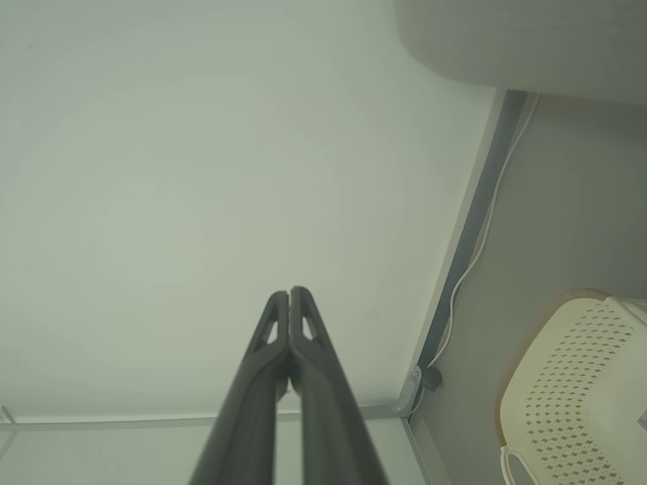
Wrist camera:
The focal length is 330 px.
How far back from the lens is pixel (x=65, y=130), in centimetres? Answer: 56.1 centimetres.
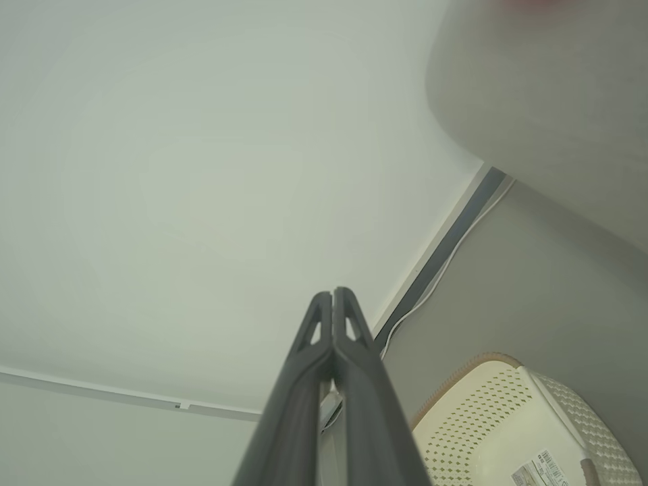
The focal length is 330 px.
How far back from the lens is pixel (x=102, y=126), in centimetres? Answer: 59.8 centimetres.
